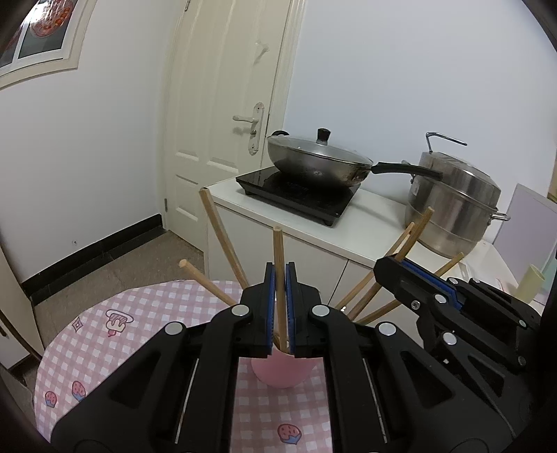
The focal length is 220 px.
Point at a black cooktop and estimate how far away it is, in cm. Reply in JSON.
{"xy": [322, 205], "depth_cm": 47.7}
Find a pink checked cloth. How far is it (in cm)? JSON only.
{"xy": [132, 320], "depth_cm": 23.7}
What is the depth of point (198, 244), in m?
1.45
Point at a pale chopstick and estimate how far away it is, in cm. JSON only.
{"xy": [403, 255], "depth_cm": 11.1}
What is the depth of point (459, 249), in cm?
40.2
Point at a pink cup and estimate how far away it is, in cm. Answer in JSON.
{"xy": [279, 370], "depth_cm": 17.6}
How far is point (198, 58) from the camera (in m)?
0.94
